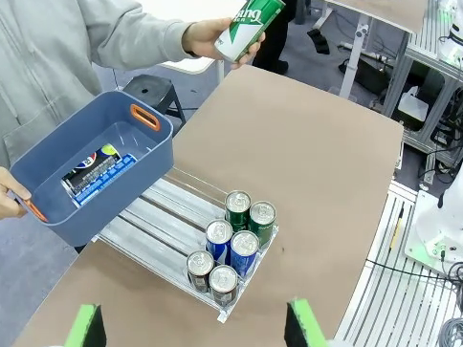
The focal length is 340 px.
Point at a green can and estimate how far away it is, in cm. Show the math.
Location: (263, 213)
Edge pixels: (249, 222), (274, 224)
Size in pixels = √((274 - 249)² + (224 - 222)²) = 25 px
Real size ≈ 4.8 cm
Distance from the camera = focal length · real size / size in pixels = 340 · 4.8 / 25 = 65.3 cm
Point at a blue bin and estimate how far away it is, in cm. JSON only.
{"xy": [119, 119], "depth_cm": 73.1}
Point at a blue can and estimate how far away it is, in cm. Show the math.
Location: (244, 244)
Edge pixels: (231, 255), (255, 255)
Size in pixels = 255 - 231 = 24 px
Real size ≈ 4.6 cm
Distance from the camera = focal length · real size / size in pixels = 340 · 4.6 / 24 = 65.2 cm
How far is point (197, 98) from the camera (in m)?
2.342
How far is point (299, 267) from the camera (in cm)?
73.4
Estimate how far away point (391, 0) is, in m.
1.419
